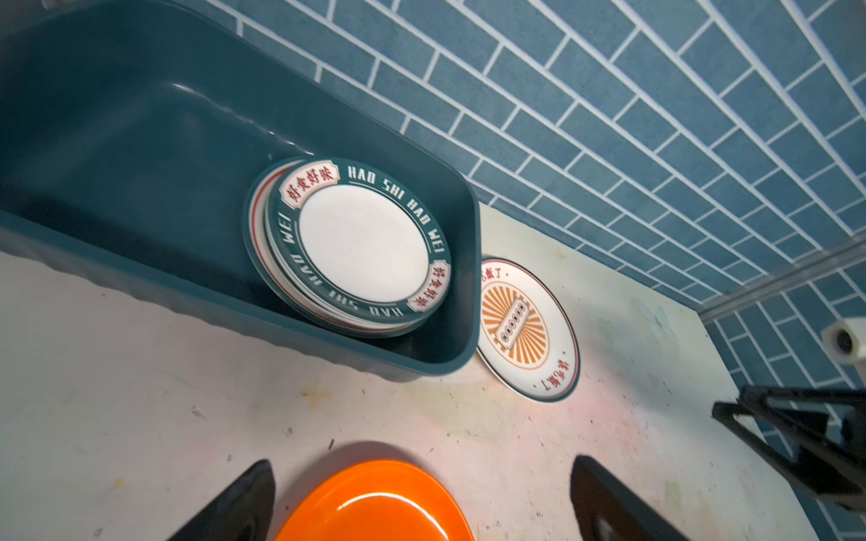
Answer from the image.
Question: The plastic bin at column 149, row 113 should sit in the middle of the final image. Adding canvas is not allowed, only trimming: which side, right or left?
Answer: right

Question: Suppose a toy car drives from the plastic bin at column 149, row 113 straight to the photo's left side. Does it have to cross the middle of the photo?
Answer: no

